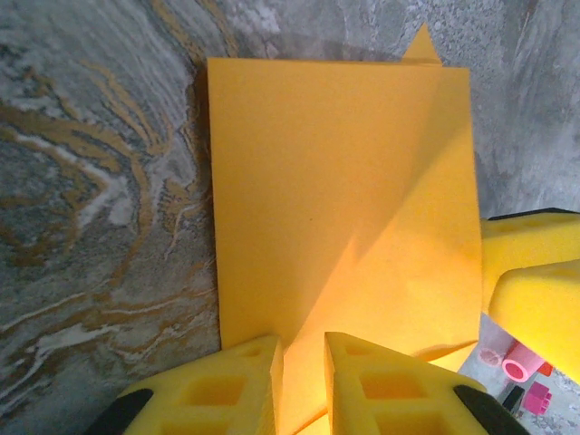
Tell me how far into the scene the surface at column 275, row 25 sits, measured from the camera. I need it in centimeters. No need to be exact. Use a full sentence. Relative to the camera, the surface at column 275, row 25 sits at a depth of 7 cm.
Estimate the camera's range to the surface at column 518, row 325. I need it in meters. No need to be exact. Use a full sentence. The surface at column 518, row 325 sits 0.10 m from the camera.
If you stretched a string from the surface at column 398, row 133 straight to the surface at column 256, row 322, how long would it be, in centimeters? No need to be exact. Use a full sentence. From the surface at column 398, row 133 to the surface at column 256, row 322 it is 6 cm.
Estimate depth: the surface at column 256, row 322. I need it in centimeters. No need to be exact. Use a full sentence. The range from the camera to the surface at column 256, row 322 is 8 cm.
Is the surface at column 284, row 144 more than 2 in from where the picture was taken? yes
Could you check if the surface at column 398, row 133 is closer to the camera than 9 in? yes
